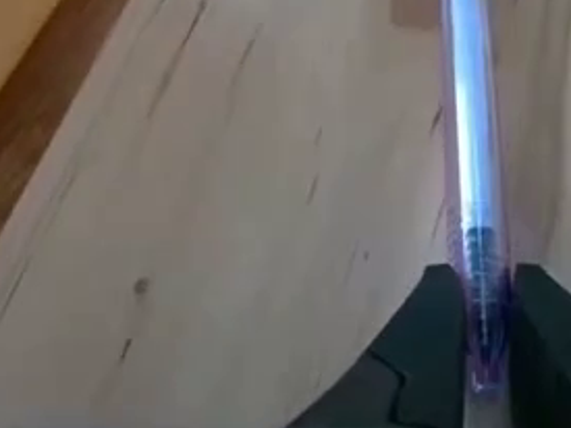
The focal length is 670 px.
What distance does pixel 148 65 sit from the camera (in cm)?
13.1

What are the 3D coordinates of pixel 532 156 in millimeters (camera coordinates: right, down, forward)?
(40, -9, 104)

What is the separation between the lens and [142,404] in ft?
0.348

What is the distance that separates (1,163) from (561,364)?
10.2 cm

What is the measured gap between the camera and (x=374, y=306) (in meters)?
0.102

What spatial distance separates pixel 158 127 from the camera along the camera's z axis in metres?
0.124

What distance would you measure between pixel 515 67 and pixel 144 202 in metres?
0.067

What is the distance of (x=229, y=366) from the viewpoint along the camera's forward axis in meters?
0.105

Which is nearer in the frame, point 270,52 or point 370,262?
point 370,262

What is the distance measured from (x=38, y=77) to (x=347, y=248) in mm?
69

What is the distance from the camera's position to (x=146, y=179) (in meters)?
0.121

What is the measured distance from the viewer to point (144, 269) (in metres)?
0.114

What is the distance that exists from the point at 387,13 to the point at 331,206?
40mm

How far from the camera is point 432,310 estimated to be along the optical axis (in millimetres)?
84

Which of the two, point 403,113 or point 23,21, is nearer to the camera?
point 403,113

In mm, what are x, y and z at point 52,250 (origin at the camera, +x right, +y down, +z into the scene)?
(-37, 6, 120)

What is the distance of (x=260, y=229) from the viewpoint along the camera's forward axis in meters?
0.112

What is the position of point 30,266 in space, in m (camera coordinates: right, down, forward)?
(-0.040, 0.008, 0.120)

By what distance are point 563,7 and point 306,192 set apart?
5.8cm

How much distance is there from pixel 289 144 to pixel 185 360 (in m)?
0.038
